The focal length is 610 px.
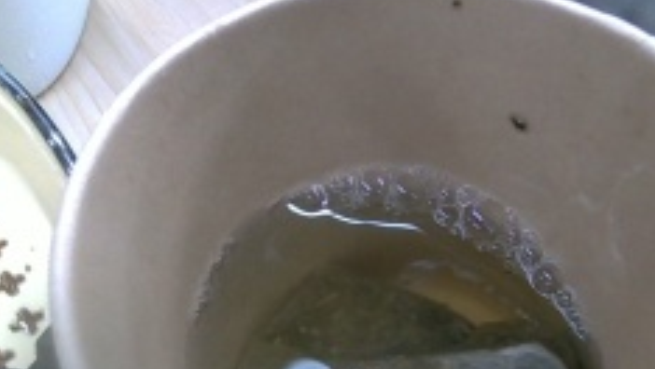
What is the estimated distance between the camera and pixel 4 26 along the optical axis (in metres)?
0.294

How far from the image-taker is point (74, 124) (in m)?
0.328

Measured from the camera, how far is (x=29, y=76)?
0.321 m

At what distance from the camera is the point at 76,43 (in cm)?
36.5

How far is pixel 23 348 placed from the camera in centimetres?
13.9

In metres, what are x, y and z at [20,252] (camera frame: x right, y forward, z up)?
(-0.079, 0.156, -0.018)

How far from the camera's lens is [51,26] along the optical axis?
0.326 m

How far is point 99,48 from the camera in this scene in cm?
37.2

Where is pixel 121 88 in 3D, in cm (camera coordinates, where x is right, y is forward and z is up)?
(-11.7, 35.1, 5.5)

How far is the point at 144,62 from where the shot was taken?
0.367 metres

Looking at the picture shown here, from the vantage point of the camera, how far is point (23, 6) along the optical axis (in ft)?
0.976
